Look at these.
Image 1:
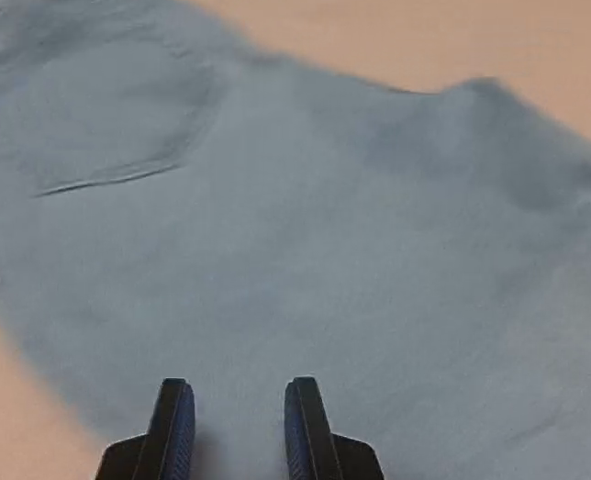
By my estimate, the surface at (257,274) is 19 centimetres from the camera.
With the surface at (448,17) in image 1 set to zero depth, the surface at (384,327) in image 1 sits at -16 centimetres.
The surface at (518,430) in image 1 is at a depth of 15 centimetres.
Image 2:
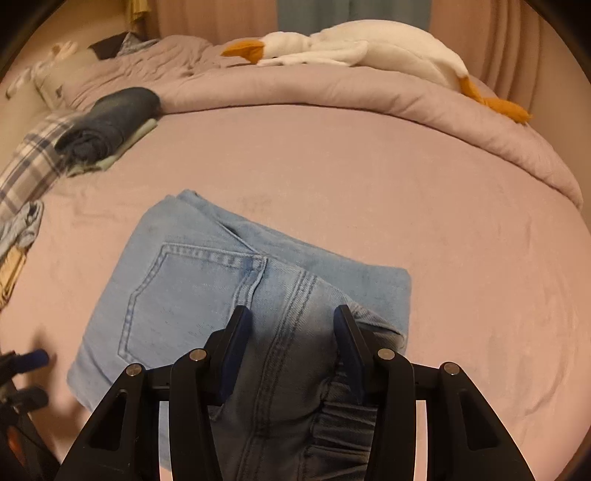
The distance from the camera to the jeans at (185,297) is 13 centimetres.
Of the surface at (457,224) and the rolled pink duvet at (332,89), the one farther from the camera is the rolled pink duvet at (332,89).
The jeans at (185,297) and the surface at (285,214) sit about 12 centimetres from each other.
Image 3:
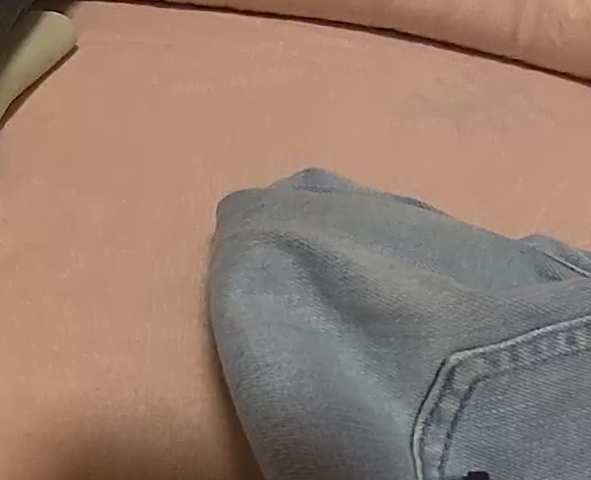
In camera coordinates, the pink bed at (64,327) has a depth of 15 centimetres.
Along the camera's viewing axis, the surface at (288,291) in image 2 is 12 centimetres out.
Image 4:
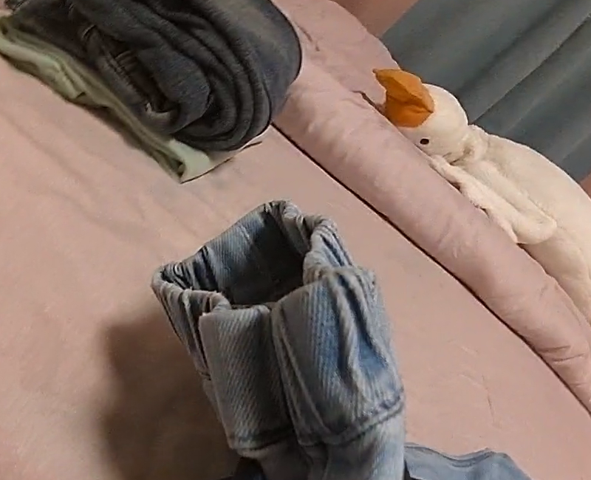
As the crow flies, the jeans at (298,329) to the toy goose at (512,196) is 75 centimetres.
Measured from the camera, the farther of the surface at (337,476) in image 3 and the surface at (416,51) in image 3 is the surface at (416,51) in image 3.
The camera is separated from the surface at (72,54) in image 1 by 25 centimetres.
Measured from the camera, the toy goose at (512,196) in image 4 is 73 centimetres away.
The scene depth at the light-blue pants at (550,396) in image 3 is 11 centimetres.
